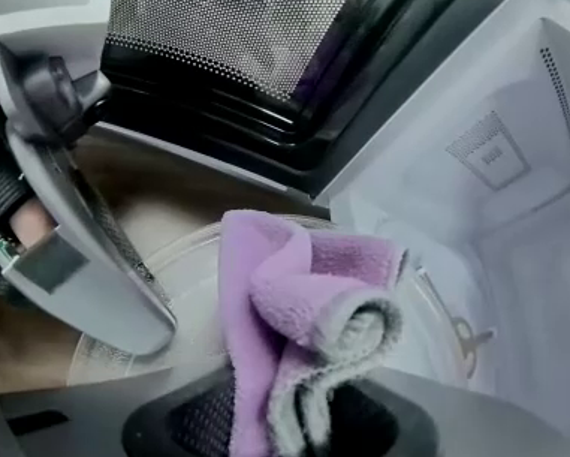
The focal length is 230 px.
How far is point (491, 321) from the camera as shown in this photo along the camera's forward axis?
21.6 cm

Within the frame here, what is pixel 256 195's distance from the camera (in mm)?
211

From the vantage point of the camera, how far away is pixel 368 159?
164 millimetres

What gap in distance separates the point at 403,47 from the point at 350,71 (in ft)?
0.110

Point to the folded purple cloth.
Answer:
(270, 313)

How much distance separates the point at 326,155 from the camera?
17.0cm

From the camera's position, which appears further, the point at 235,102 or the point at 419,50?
the point at 235,102

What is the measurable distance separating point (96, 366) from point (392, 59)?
238 mm

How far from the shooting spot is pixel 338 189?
199 millimetres

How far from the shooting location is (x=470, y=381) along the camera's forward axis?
0.158 metres

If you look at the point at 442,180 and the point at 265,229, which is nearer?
the point at 265,229

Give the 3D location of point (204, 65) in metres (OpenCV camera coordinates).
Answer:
(-0.054, -0.110, 0.132)

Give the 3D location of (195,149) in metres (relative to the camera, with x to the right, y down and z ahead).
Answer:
(-0.074, -0.066, 0.178)

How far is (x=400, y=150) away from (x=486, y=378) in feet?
0.896

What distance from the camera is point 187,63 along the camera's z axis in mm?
130

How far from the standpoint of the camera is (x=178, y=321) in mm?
114

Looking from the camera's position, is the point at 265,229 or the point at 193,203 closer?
the point at 265,229

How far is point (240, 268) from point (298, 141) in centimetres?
11.0
